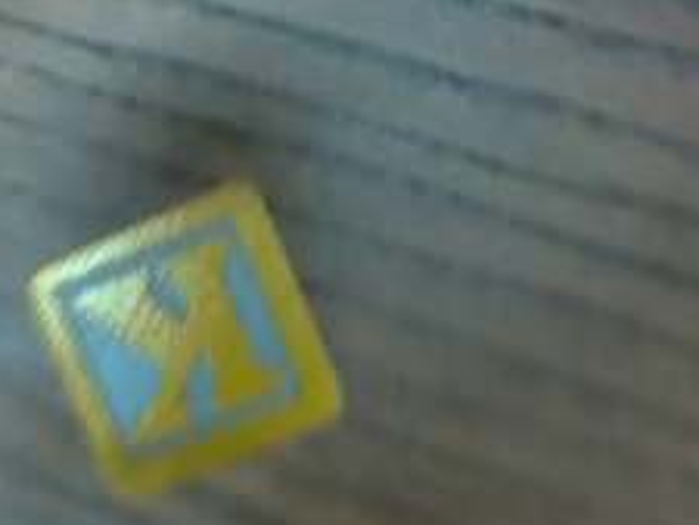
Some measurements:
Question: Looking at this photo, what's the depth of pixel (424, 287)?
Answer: The depth is 15.1 cm.

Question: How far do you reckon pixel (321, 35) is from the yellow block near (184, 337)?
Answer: ~4.7 cm

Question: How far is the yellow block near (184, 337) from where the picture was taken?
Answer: 14.3 cm from the camera.

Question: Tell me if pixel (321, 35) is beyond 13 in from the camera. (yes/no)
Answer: no

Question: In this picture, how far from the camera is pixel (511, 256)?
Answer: Approximately 15.2 cm.

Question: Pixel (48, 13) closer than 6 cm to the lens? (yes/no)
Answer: no

